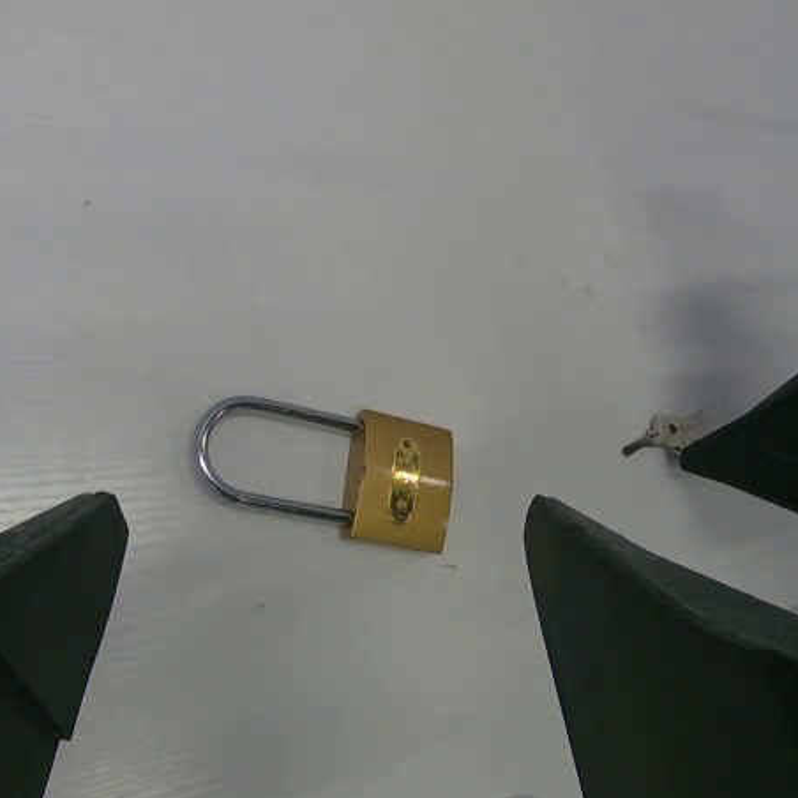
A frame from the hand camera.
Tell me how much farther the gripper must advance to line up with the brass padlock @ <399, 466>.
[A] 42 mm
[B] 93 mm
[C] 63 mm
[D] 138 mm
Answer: B
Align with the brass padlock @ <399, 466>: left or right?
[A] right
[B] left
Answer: A
